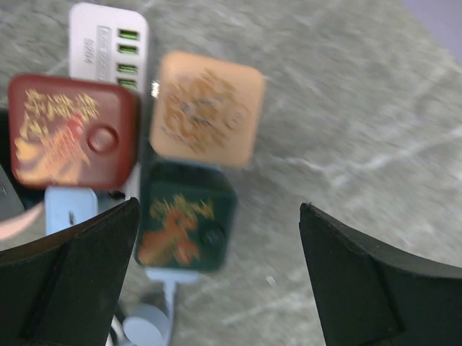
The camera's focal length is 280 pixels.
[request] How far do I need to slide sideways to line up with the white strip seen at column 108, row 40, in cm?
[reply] 6.8 left
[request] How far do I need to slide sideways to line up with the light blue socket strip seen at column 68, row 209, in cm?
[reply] 8.8 left
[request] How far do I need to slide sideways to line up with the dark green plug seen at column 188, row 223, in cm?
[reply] 1.8 left
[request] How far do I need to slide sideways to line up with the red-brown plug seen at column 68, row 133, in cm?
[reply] 7.4 left
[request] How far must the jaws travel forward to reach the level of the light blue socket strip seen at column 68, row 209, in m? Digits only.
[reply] 0.006
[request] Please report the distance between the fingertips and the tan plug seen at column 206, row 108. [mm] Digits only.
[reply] 53
